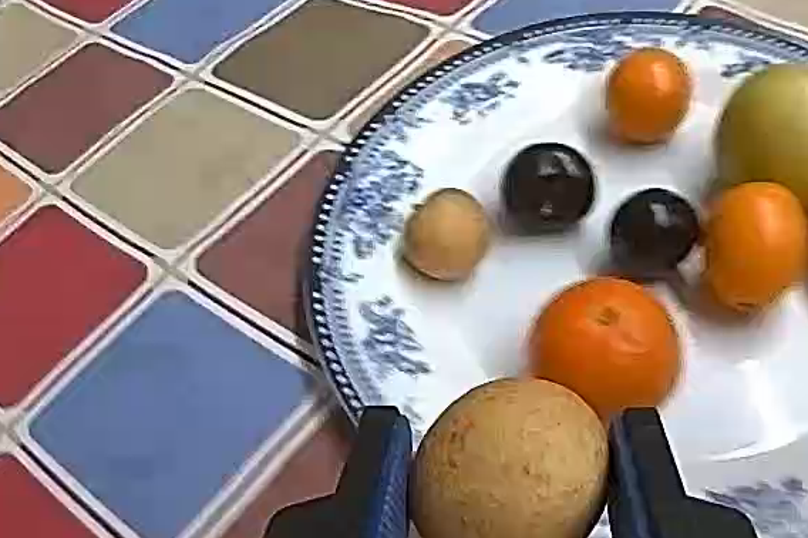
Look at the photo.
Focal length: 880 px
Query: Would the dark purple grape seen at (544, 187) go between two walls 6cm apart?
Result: Yes.
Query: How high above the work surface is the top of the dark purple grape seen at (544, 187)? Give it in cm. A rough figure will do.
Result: 3
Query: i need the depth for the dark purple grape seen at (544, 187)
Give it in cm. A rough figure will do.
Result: 26
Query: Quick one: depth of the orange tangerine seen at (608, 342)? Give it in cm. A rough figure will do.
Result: 21
